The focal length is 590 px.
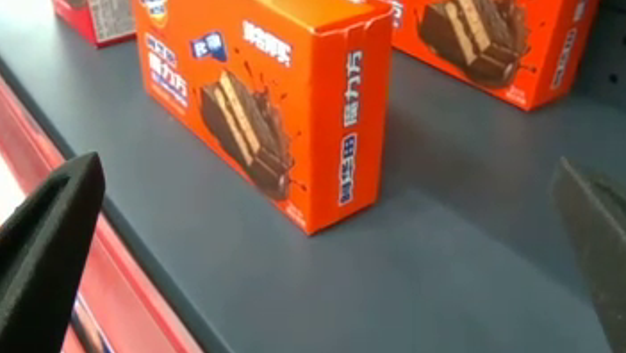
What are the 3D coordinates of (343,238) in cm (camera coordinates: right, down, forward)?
(1.4, 2.9, 27.1)

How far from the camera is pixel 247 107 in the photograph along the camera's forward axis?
27.3 cm

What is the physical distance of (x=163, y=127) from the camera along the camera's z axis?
0.334m

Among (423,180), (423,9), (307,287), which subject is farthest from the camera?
(423,9)

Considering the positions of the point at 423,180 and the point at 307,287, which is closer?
the point at 307,287

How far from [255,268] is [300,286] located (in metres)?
0.022

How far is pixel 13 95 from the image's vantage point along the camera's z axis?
35.6cm

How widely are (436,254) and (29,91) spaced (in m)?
0.268

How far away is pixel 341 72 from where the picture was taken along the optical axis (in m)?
0.236

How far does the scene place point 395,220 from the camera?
0.282 metres

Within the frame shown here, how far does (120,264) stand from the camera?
25.5 cm

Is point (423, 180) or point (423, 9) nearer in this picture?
point (423, 180)

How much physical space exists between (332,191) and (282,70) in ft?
0.199

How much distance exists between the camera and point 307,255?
0.861ft

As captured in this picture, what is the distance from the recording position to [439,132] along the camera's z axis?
0.341m

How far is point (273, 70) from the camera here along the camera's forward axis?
0.246m

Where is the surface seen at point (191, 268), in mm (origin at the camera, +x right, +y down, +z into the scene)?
(-53, 41, 253)

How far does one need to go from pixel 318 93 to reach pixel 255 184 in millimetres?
76

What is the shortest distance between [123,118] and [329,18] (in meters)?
0.167

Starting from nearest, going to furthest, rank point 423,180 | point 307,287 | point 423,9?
point 307,287
point 423,180
point 423,9

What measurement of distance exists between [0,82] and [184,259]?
0.657 ft

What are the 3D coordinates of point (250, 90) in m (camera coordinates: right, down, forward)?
(-0.028, -0.039, 0.265)
